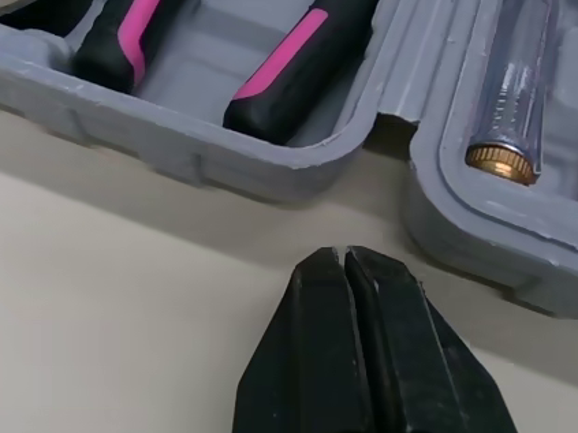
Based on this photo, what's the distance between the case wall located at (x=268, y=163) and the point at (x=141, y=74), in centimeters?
About 3.6 cm
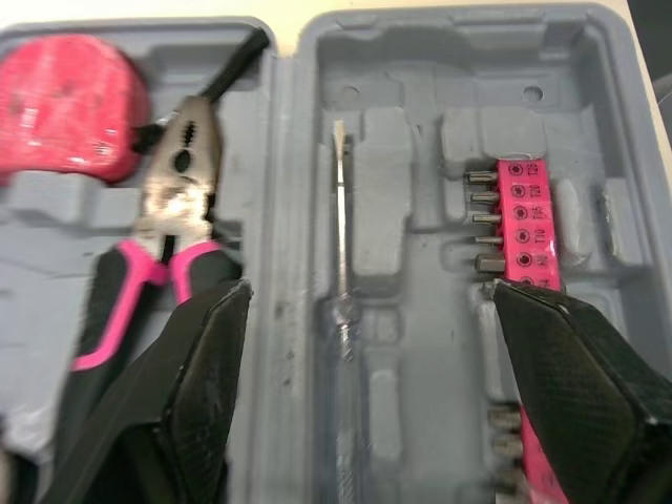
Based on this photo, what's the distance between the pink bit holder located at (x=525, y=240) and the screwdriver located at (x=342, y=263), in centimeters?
About 5.7 cm
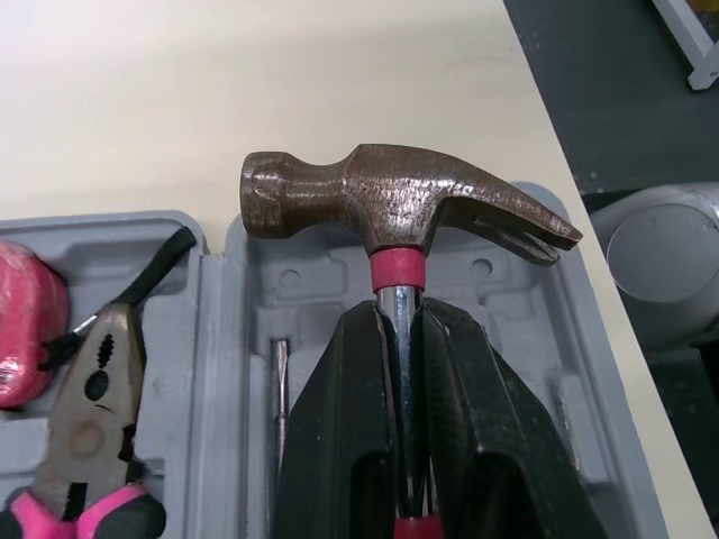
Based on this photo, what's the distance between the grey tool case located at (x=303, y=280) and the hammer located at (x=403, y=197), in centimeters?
About 6.8 cm
